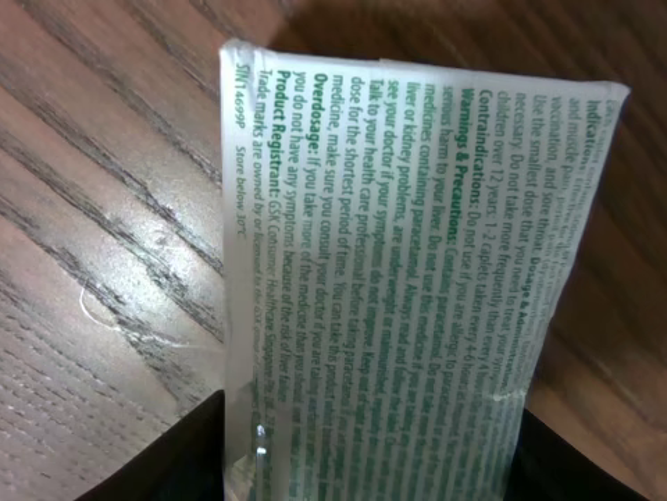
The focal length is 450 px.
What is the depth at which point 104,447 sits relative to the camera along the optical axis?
111mm

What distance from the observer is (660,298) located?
9.2 cm

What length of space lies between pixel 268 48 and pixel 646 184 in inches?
2.93

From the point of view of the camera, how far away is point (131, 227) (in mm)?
90

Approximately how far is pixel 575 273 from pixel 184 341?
0.084m

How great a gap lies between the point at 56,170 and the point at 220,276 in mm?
37

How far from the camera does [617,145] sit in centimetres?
8.1

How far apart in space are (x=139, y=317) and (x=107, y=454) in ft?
0.135

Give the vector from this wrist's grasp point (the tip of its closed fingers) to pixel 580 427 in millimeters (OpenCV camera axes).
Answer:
(56, 8, 8)

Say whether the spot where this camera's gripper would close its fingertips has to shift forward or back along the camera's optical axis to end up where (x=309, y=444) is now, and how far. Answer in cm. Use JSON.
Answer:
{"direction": "back", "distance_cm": 1.8}

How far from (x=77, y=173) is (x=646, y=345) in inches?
4.86

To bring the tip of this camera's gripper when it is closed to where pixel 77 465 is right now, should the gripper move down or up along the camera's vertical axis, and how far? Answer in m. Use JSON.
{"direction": "down", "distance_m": 0.020}

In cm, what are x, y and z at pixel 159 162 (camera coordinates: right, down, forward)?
(-3.3, -1.7, 8.6)

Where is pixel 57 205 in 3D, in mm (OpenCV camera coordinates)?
(-54, -9, 90)

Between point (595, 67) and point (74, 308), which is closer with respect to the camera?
point (595, 67)

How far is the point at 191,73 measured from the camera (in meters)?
0.081

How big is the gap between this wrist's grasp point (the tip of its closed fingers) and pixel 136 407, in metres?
0.050

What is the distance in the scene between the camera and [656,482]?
110 millimetres

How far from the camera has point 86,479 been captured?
0.377 ft

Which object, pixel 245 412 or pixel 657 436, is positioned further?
pixel 657 436

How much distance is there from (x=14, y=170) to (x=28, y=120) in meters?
0.010

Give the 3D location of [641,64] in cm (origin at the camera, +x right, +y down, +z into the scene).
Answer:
(5.4, -3.2, 7.7)

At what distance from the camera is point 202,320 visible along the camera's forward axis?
98 millimetres

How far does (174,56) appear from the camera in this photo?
0.263 feet
